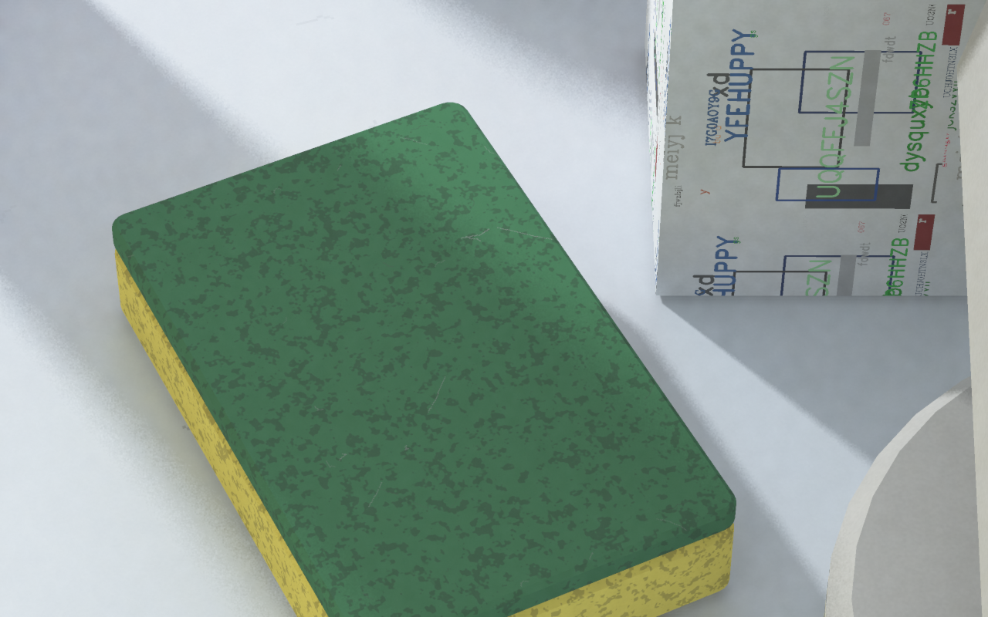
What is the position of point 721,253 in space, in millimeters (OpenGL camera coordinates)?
(43, 10, -662)

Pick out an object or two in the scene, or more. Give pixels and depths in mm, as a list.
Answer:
- sponge (419, 388): 624 mm

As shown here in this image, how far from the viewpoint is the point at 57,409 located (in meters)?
0.652

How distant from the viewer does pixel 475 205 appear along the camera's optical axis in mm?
654

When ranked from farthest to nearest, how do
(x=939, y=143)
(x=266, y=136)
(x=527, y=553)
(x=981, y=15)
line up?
(x=266, y=136) → (x=939, y=143) → (x=527, y=553) → (x=981, y=15)

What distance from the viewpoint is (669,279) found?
667mm

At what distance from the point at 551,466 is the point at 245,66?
0.465 ft

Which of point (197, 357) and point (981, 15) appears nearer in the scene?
point (981, 15)

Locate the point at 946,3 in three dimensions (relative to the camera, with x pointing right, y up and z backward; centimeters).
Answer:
(8.0, 5.4, -61.3)

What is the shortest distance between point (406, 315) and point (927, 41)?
106 millimetres

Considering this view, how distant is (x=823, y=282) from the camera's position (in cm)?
66.8

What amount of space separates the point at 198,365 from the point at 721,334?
104 millimetres

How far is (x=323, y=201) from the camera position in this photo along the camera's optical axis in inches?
25.76

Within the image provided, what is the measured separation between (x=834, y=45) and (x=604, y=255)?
0.079 meters

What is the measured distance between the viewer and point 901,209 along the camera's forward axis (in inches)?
25.70

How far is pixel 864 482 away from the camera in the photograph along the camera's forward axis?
0.601 metres

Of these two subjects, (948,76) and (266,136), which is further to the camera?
(266,136)

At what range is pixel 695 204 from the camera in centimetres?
65.2
